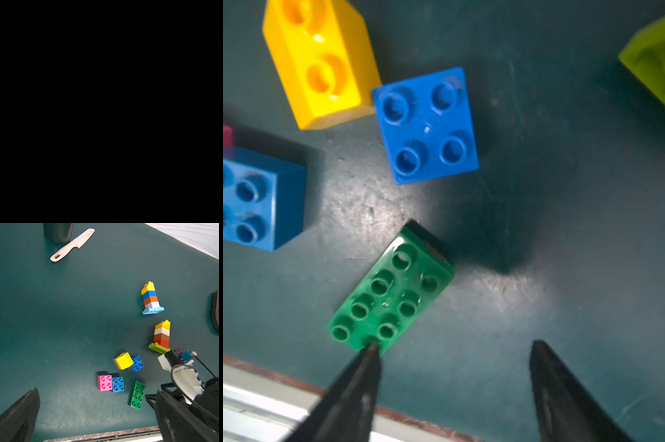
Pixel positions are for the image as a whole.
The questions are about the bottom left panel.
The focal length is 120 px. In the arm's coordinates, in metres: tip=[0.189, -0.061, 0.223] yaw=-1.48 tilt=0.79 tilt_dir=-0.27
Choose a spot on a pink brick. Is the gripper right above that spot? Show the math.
Pink brick: at (104, 383)
Going straight down, the gripper lands at: (67, 375)
Error right in the image ≈ 0.087 m
Error up in the image ≈ -0.017 m
Image right, in the arm's axes = (cos(yaw), sin(yaw)) = (cos(-1.48), sin(-1.48)) = (0.091, -0.996)
Image up, in the arm's axes = (-sin(yaw), cos(yaw)) = (0.996, 0.091)
Move = error right · image right + error up · image up = 0.087 · (0.091, -0.996) + (-0.017) · (0.996, 0.091) = (-0.009, -0.088) m
Target = tip + move = (0.189, -0.061) + (-0.009, -0.088) = (0.180, -0.149) m
Distance to move = √((-0.009)² + (-0.088)²) = 0.088 m
Lined up (within 0.02 m)? 0.088 ≥ 0.02, so no
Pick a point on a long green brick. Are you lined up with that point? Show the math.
Long green brick: at (136, 394)
Going straight down, the gripper lands at: (67, 375)
Error right in the image ≈ 0.183 m
Error up in the image ≈ -0.051 m
Image right, in the arm's axes = (cos(yaw), sin(yaw)) = (cos(-1.48), sin(-1.48)) = (0.091, -0.996)
Image up, in the arm's axes = (-sin(yaw), cos(yaw)) = (0.996, 0.091)
Move = error right · image right + error up · image up = 0.183 · (0.091, -0.996) + (-0.051) · (0.996, 0.091) = (-0.034, -0.187) m
Target = tip + move = (0.189, -0.061) + (-0.034, -0.187) = (0.155, -0.248) m
Distance to move = √((-0.034)² + (-0.187)²) = 0.190 m
Lined up (within 0.02 m)? 0.190 ≥ 0.02, so no
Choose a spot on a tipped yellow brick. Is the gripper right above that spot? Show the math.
Tipped yellow brick: at (123, 360)
Going straight down, the gripper lands at: (67, 375)
Error right in the image ≈ 0.135 m
Error up in the image ≈ 0.032 m
Image right, in the arm's axes = (cos(yaw), sin(yaw)) = (cos(-1.48), sin(-1.48)) = (0.091, -0.996)
Image up, in the arm's axes = (-sin(yaw), cos(yaw)) = (0.996, 0.091)
Move = error right · image right + error up · image up = 0.135 · (0.091, -0.996) + 0.032 · (0.996, 0.091) = (0.044, -0.132) m
Target = tip + move = (0.189, -0.061) + (0.044, -0.132) = (0.233, -0.193) m
Distance to move = √(0.044² + (-0.132)²) = 0.139 m
Lined up (within 0.02 m)? 0.139 ≥ 0.02, so no
